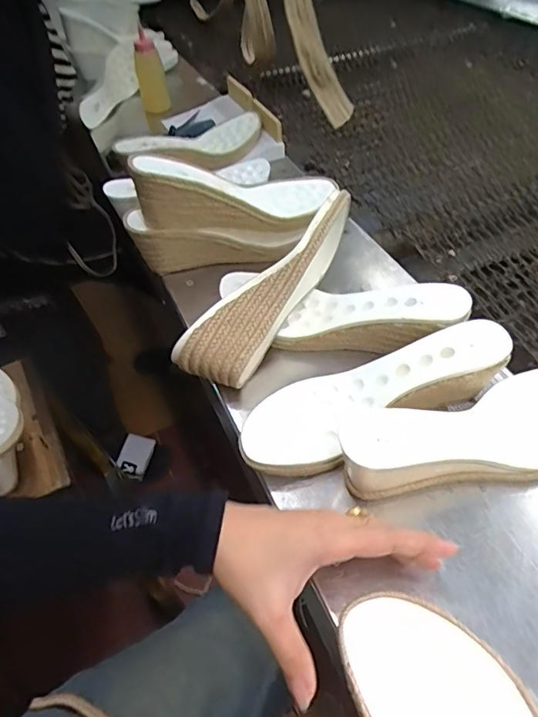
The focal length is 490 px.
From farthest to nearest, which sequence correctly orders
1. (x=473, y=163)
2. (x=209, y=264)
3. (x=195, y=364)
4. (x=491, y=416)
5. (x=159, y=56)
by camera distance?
(x=159, y=56)
(x=473, y=163)
(x=209, y=264)
(x=195, y=364)
(x=491, y=416)

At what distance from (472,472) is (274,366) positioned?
207 mm

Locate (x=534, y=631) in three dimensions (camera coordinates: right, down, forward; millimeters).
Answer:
(177, 182, 326)

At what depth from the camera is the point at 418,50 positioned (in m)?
1.106

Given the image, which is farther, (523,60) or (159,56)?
(523,60)

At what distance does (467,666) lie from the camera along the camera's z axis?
0.298 m

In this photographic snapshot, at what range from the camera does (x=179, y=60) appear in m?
1.012

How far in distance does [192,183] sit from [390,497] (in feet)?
1.180

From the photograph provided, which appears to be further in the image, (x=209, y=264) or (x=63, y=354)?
(x=63, y=354)

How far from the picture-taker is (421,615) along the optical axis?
31.5 centimetres

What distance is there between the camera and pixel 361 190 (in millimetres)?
731

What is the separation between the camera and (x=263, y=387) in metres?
0.490

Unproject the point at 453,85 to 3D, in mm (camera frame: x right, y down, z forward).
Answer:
(367, -542, 975)

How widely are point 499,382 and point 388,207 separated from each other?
1.148 ft

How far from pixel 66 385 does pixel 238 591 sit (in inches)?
38.32

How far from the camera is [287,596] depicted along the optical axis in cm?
29.1

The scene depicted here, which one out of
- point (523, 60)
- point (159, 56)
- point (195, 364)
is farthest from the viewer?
point (523, 60)

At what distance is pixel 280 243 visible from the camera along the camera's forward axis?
57.8 cm

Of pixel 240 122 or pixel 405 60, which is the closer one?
pixel 240 122

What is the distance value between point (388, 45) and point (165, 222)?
0.901 m

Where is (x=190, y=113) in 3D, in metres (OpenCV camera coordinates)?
(-0.133, -0.417, 0.836)

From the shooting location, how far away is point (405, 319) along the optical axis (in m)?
0.447

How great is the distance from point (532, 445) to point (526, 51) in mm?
1058
